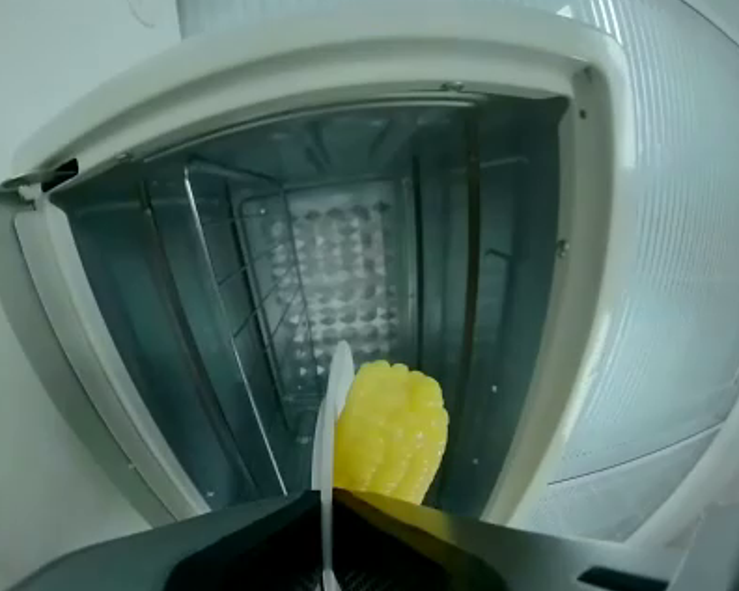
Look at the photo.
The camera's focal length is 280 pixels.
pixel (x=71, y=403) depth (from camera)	9.7 centimeters
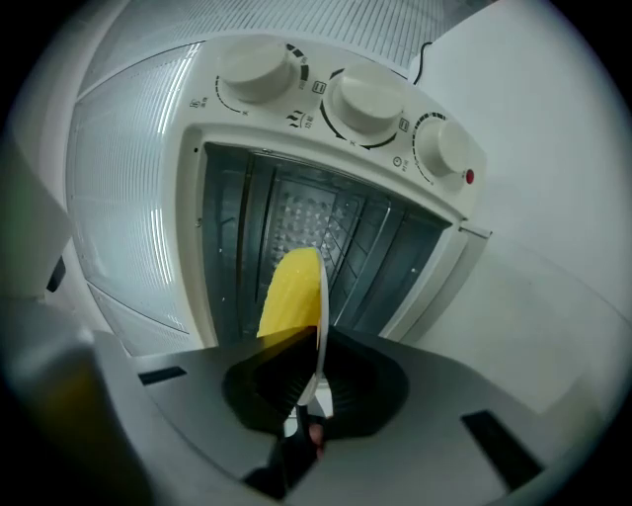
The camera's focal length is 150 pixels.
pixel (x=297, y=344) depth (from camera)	7.8 centimeters
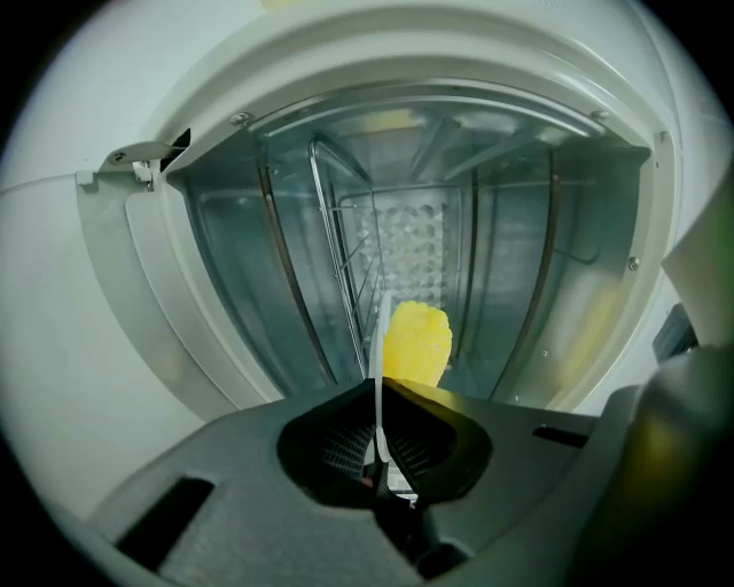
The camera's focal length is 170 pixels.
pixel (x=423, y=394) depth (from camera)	7.6 centimeters
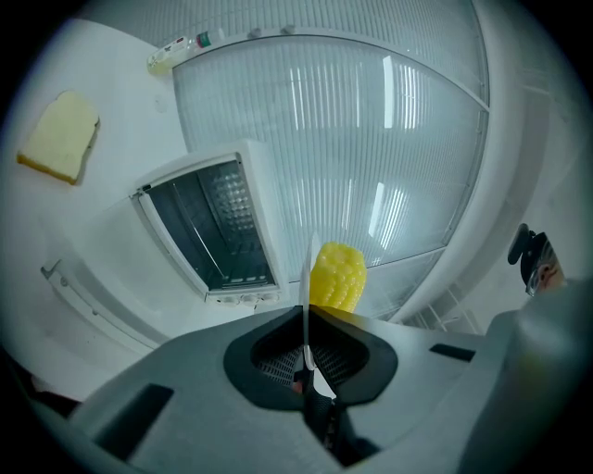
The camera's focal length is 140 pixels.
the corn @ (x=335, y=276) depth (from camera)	11.2 centimeters
